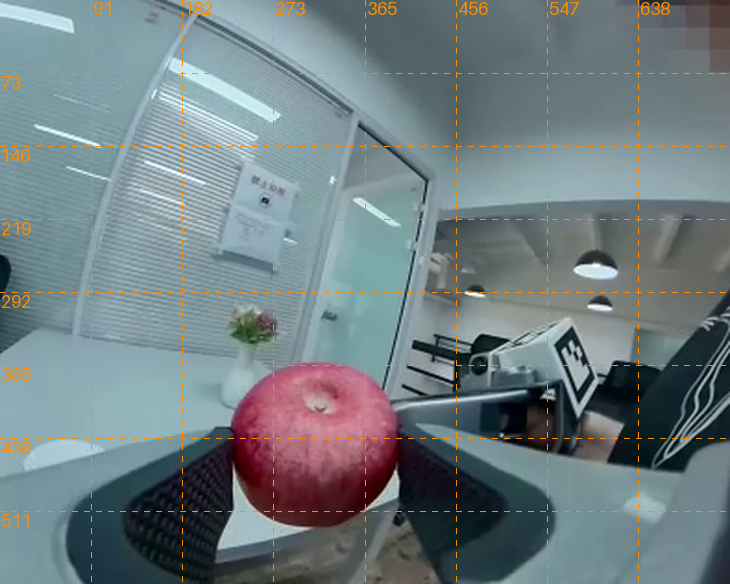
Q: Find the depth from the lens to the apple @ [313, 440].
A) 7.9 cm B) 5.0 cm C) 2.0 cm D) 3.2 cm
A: A
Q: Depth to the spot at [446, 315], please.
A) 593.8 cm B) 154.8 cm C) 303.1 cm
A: A
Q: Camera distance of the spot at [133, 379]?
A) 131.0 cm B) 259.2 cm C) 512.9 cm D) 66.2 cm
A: D
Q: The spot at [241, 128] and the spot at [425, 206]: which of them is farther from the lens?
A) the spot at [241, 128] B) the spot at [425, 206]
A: B
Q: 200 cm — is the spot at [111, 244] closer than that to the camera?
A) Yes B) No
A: A
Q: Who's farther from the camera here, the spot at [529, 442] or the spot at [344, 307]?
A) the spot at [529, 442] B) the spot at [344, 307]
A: B
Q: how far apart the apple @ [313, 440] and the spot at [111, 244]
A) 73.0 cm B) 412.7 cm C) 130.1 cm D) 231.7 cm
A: C
